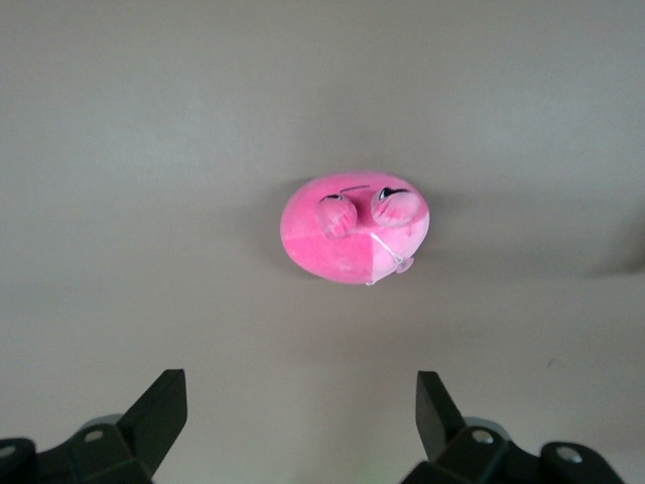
end effector lateral offset to the pink toy (m; positive means right): +0.04
forward distance from the gripper tips along the gripper's axis to the pink toy (m): 0.25
tool-frame up/down offset to the pink toy (m; use signs: + is up): +0.06
